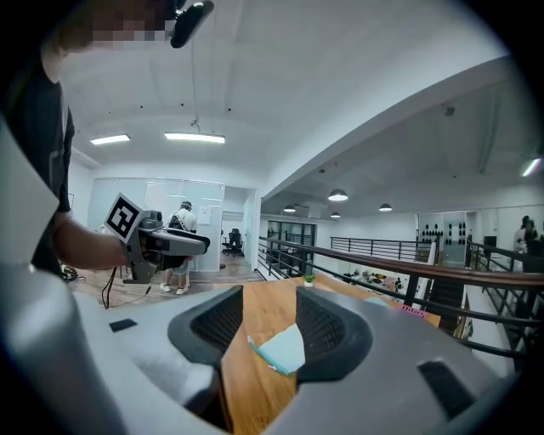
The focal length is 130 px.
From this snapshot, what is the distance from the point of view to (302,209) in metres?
5.884

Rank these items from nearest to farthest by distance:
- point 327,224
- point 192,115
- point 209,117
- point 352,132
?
point 352,132 < point 192,115 < point 209,117 < point 327,224

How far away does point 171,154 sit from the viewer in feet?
8.755

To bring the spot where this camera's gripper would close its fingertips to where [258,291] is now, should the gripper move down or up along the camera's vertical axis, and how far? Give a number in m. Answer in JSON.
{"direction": "down", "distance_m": 0.406}

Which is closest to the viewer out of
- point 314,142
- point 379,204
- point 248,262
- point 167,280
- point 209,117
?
point 314,142

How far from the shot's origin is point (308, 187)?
18.231ft

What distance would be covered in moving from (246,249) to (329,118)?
162.71 inches

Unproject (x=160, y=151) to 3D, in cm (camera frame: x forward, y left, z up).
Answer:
(255.3, 301.8, 191.5)

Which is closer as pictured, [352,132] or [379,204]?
[352,132]

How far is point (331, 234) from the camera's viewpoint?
7799 millimetres

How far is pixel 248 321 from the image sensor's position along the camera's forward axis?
1.579 ft

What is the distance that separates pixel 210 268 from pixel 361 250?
7016 millimetres

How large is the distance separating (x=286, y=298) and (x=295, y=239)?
6.472 meters

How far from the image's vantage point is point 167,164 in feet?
8.677

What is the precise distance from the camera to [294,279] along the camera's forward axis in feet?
3.368

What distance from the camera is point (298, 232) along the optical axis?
711.7 cm

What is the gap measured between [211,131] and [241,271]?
12.319ft

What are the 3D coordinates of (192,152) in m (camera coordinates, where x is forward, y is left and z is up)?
(2.871, 2.126, 1.875)

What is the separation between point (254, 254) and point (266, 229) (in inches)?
120.31

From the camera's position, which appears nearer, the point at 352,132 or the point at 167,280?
the point at 352,132

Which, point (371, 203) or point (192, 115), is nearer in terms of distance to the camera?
point (192, 115)

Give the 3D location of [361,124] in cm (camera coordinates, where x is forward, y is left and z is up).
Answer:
(82.4, -78.9, 86.0)

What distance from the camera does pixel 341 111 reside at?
1.015m

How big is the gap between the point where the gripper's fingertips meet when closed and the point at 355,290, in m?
1.006

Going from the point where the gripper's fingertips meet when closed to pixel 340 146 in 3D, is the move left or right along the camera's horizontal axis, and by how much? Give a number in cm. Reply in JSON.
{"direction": "right", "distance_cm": 75.9}

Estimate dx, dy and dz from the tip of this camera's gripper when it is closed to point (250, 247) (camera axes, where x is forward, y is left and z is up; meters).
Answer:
(3.610, 0.627, -0.701)

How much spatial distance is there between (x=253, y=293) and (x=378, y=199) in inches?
260.69
